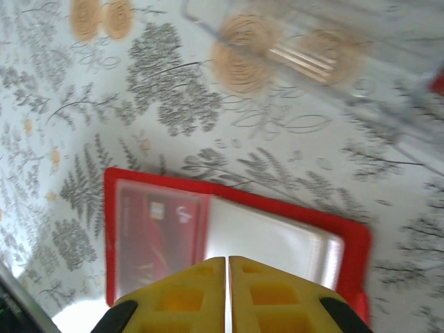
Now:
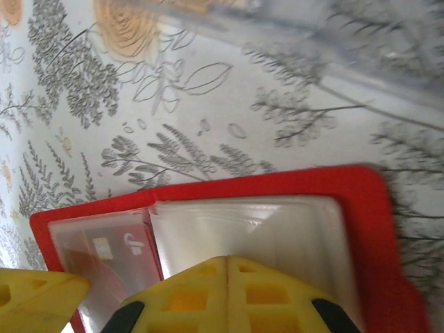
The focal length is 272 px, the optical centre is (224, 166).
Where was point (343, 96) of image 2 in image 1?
[411, 156]
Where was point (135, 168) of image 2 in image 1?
[219, 176]
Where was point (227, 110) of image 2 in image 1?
[319, 148]
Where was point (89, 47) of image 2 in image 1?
[197, 75]
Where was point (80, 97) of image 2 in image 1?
[174, 110]
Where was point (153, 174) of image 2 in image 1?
[237, 183]
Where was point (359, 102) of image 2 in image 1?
[421, 162]
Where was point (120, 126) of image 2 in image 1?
[212, 141]
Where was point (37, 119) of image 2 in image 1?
[114, 118]
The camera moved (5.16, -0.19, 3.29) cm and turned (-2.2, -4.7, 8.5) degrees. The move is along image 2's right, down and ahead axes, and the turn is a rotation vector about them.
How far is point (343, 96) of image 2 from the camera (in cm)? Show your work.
In image 1: (411, 156)
Lens distortion: small
With the camera's turn undone = (411, 156) rotated by (2.2, 4.7, -8.5) degrees = (442, 113)
Parallax in x = 442 - 343 = 99 px
Pixels from centre = 442 - 224 = 218 px
Depth = (focal length * move right - pixels from centre * move ahead) / parallax = (272 * 5.16 - 218 * 3.29) / 99 = (1403.52 - 717.22) / 99 = 686.3 / 99 = 6.9 cm
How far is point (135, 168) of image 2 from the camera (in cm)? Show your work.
In image 1: (219, 176)
Lens distortion: small
With the camera's turn undone = (219, 176) rotated by (2.2, 4.7, -8.5) degrees = (242, 165)
Parallax in x = 242 - 135 = 107 px
Pixels from centre = 242 - 224 = 18 px
Depth = (focal length * move right - pixels from centre * move ahead) / parallax = (272 * 5.16 - 18 * 3.29) / 107 = (1403.52 - 59.22) / 107 = 1344.3 / 107 = 12.6 cm
